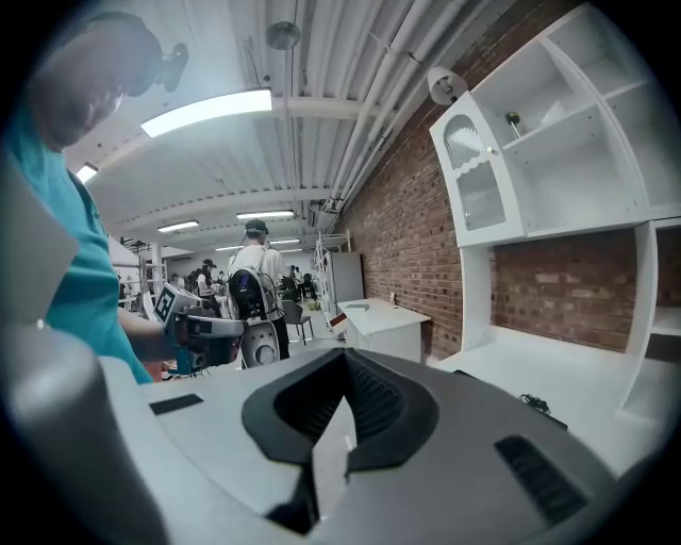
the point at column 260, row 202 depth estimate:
286.2 centimetres
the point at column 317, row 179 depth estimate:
270.9 centimetres
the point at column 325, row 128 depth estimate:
152.6 centimetres
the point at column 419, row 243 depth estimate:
133.0 centimetres
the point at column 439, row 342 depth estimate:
117.6 centimetres
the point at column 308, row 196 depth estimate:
299.2 centimetres
